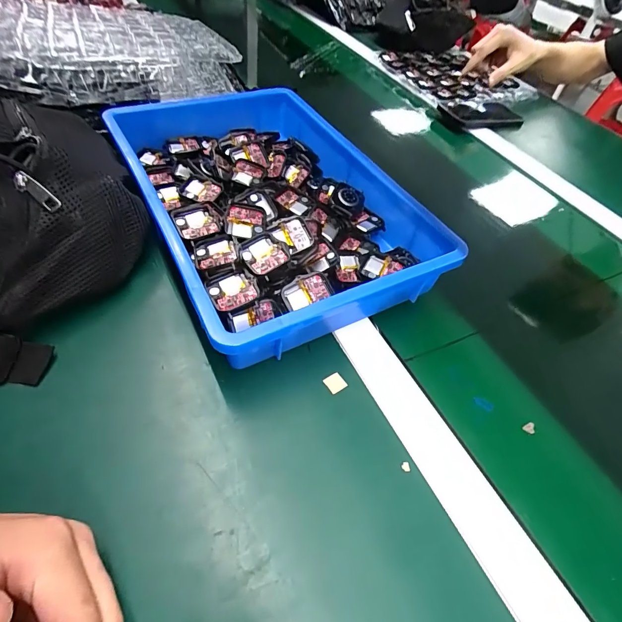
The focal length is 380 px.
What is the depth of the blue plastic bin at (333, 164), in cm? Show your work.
Opposite edges: (157, 103), (279, 357)
Actual size: about 31.2 cm
Size in the image = sqrt((279 - 157)^2 + (357 - 103)^2) = 282 px
Distance from the camera = focal length * actual size / size in the image = 380 * 31.2 / 282 = 42.0 cm
